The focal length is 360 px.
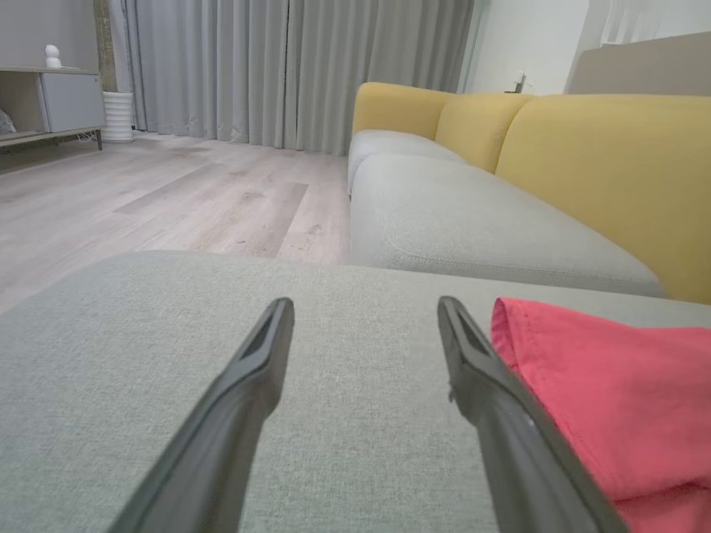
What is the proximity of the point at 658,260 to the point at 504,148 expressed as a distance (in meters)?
0.95

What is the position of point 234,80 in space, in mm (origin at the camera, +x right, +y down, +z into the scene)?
(-1090, -1680, 3316)

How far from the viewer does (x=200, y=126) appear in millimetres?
3466

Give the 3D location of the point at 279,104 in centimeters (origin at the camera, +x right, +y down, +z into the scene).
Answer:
(-70.2, -150.7, 341.0)

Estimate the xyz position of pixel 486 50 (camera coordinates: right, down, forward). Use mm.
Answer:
(991, -1631, 2725)

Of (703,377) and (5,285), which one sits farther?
(5,285)

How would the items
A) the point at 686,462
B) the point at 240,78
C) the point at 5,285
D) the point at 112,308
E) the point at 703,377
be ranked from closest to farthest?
the point at 686,462, the point at 703,377, the point at 112,308, the point at 5,285, the point at 240,78

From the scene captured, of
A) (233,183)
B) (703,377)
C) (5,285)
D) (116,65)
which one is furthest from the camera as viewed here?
(116,65)

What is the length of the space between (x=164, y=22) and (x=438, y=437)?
157.77 inches

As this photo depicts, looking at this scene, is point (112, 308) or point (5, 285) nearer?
point (112, 308)

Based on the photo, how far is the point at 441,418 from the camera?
0.22 meters

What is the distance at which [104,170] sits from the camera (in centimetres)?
206.7

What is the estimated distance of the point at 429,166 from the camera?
4.101 feet

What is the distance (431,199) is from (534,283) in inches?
12.22

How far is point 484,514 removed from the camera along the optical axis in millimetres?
169

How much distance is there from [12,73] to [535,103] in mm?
2581

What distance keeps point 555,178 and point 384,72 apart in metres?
2.68

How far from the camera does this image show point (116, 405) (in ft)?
0.69

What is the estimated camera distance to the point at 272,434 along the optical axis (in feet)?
0.66

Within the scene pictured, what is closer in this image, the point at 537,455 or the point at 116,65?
the point at 537,455

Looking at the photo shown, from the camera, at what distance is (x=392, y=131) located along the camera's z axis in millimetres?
2449

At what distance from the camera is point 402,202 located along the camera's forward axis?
808 mm

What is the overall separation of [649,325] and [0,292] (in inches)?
53.45
